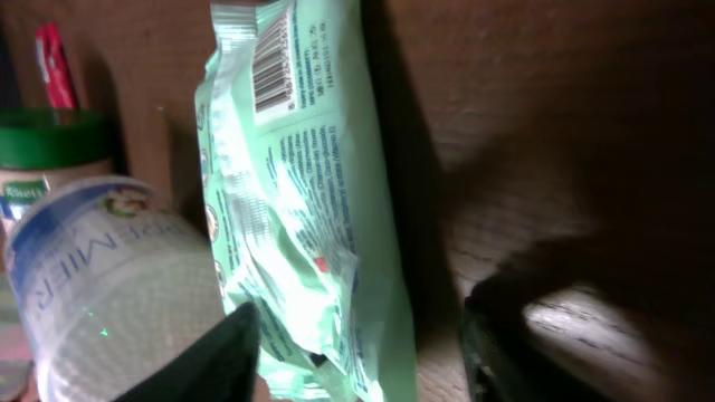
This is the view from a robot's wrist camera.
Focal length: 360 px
Quick one: is the pale green wipes packet leftward of the tool tip? True or false?
=> True.
To aim the TCP right at the pale green wipes packet, is that up or down in the image?
=> Up.
Before grasping the green lid, what lateral and vertical alignment move is needed?
=> Left 17.8 cm, then up 1.6 cm.
